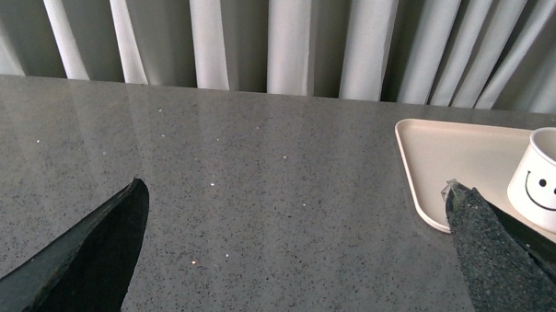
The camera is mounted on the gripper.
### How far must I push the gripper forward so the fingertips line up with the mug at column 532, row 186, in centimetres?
23.1 cm.

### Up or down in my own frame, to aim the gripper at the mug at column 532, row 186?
Down.

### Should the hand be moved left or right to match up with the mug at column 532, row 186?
Right.

